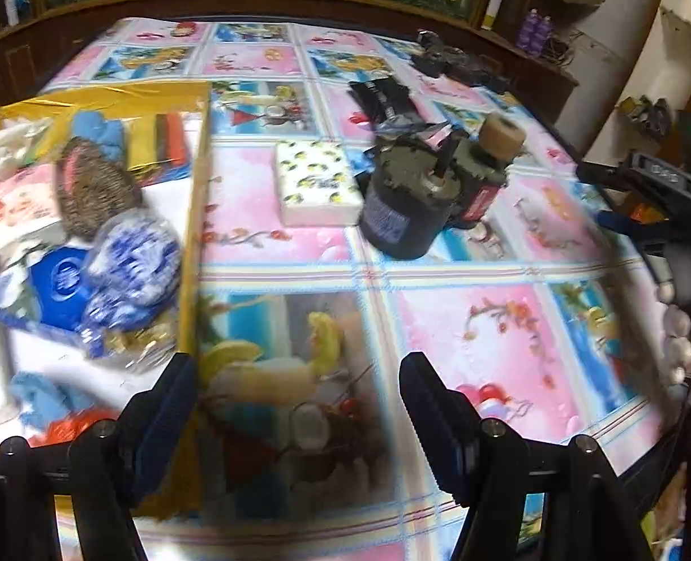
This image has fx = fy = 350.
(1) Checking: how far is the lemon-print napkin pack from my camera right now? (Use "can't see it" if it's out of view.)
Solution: 22.6 cm.
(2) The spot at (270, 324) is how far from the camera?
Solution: 18.7 cm.
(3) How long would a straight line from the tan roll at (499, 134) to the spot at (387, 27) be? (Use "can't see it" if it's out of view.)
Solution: 126.8 cm.
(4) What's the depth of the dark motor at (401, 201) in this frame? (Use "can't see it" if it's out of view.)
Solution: 20.0 cm.
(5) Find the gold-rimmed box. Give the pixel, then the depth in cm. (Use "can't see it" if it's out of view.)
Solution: (196, 190), 19.0 cm
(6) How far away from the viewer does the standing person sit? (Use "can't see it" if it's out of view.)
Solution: can't see it
